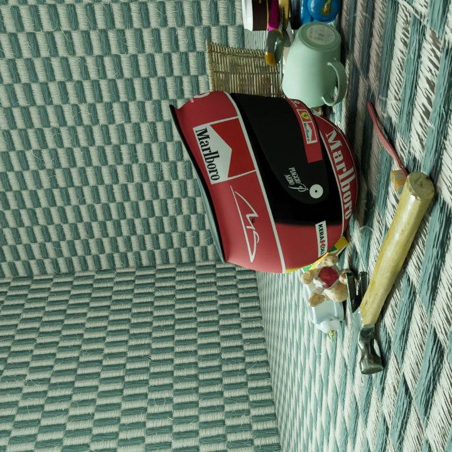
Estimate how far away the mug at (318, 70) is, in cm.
85.1
